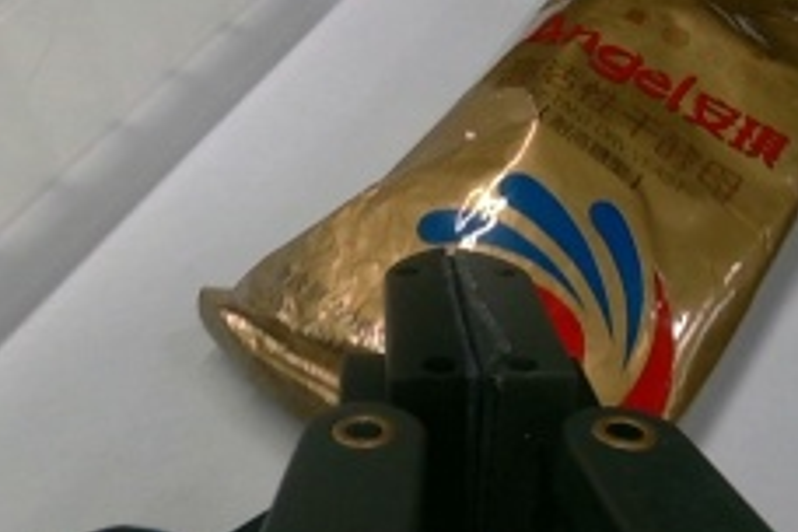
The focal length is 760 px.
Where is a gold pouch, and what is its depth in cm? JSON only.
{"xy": [628, 159], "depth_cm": 15.4}
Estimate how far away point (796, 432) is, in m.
0.158
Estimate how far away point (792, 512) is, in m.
0.149
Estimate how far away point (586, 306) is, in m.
0.141
